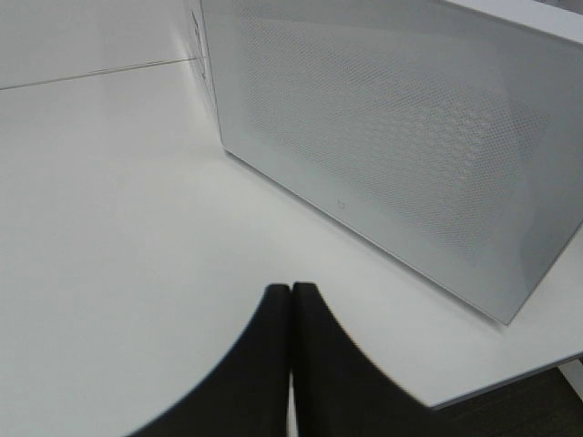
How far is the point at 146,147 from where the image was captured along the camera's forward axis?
22.11 inches

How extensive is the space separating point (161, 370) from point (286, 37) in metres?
0.293

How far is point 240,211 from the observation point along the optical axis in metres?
0.486

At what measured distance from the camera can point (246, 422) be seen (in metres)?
0.061

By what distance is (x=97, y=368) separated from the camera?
1.215 feet

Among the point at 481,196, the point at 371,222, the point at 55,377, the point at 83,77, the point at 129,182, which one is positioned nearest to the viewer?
the point at 481,196

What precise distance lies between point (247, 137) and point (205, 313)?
7.90 inches

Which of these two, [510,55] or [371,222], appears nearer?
[510,55]

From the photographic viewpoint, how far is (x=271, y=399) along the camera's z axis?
0.223 ft

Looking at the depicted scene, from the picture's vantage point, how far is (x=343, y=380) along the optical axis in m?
0.074

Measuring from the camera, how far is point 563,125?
257 mm

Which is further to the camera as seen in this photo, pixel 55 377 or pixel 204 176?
pixel 204 176

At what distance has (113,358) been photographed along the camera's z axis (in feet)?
1.233

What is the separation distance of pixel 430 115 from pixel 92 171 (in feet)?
1.296

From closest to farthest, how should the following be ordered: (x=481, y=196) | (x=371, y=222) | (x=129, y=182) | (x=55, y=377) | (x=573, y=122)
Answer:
(x=573, y=122)
(x=481, y=196)
(x=55, y=377)
(x=371, y=222)
(x=129, y=182)

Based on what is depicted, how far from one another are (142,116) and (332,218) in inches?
11.94

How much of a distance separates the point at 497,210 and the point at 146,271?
313mm

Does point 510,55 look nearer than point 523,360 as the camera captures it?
Yes

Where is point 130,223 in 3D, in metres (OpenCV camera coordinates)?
(-0.168, 0.026, 0.477)

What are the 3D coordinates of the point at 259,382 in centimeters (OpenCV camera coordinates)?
(-0.5, 3.0, 7.3)

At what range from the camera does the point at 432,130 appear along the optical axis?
32.2 cm

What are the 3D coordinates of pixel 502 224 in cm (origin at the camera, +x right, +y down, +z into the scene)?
(15.2, 1.8, 32.3)

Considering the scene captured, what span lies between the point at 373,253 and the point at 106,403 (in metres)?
0.265
